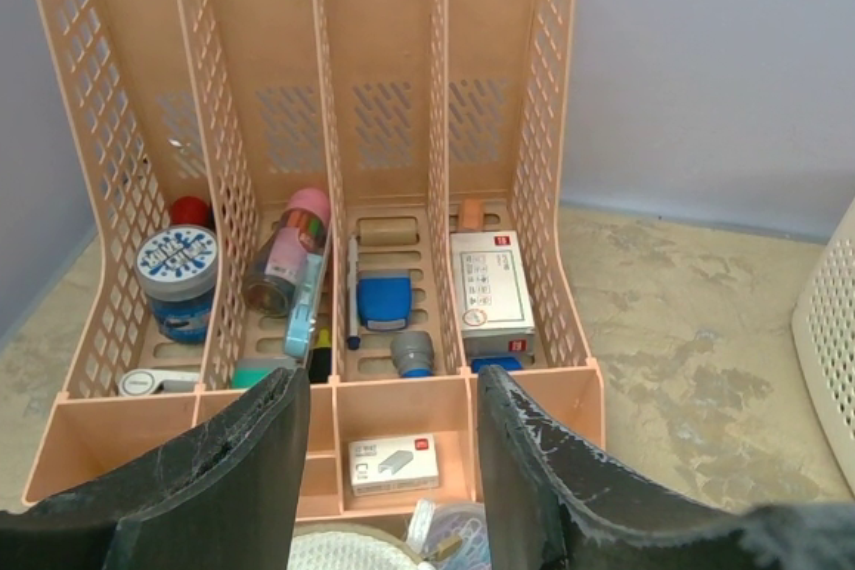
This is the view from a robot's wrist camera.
how far to the organizer seen at (x=325, y=52) from the fingertips
I need it in millimetres. Format: JSON
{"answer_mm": 334}
Sideways adjustment for the small jar? I need it in millimetres. Format: JSON Positive means right.
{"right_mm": -175}
How much more must the gripper move forward for its fingers to be level with the small jar? I need it in millimetres. Format: JSON
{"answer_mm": 242}
